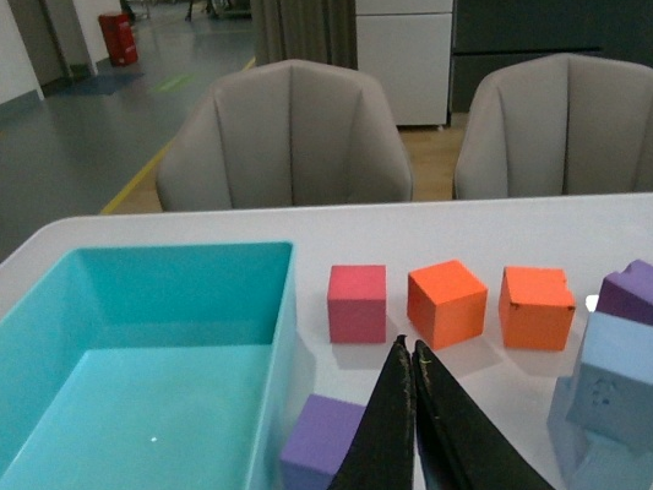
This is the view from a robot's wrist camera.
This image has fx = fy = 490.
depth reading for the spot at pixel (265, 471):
337 millimetres.
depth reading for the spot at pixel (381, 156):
879 millimetres.
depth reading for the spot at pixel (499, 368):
473 millimetres.
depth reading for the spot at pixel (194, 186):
942 millimetres.
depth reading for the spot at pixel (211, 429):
436 millimetres.
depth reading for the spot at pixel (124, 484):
398 millimetres.
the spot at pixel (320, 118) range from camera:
948 millimetres.
